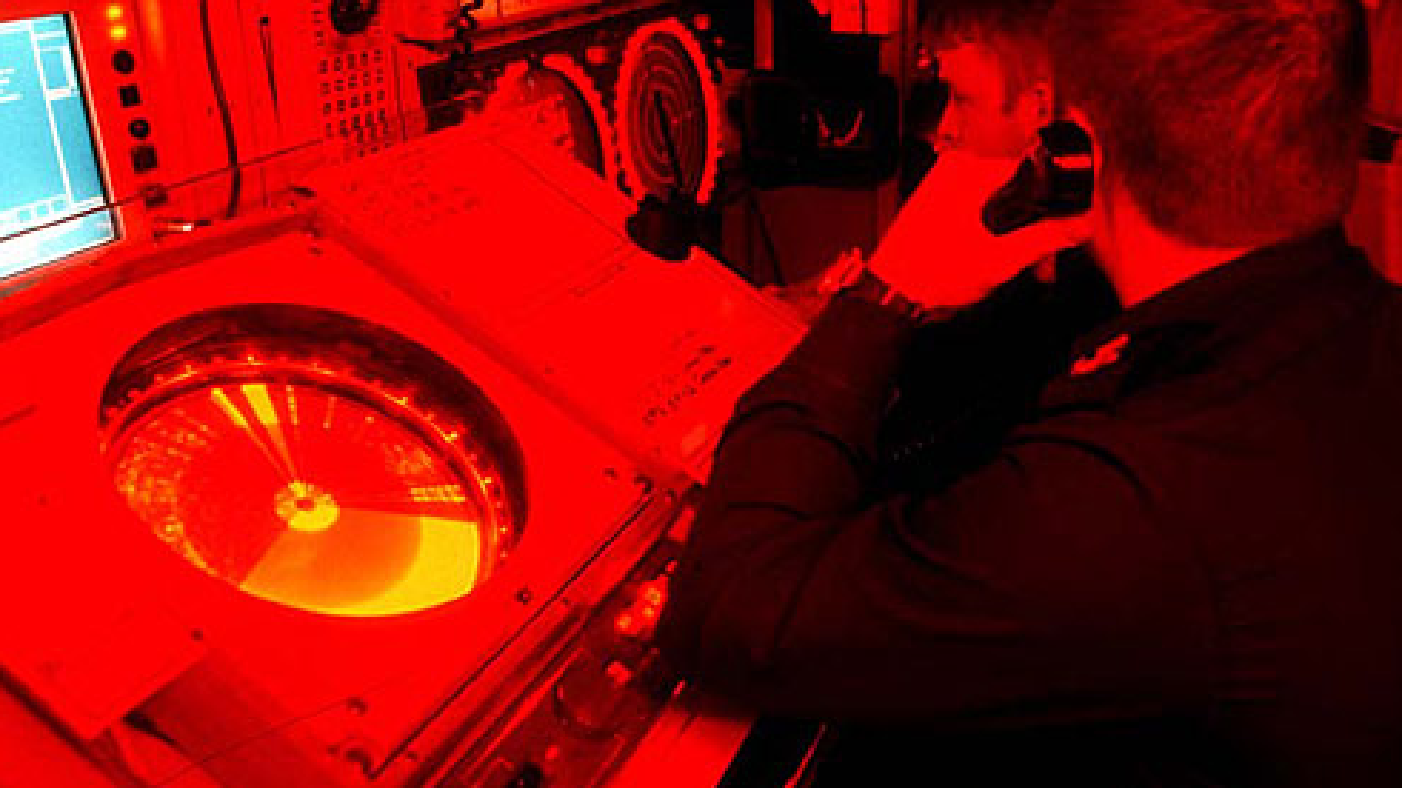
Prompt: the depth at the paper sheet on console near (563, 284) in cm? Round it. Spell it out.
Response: one hundred twenty-one centimetres

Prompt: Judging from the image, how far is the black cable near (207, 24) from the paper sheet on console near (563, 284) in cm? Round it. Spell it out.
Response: forty-five centimetres

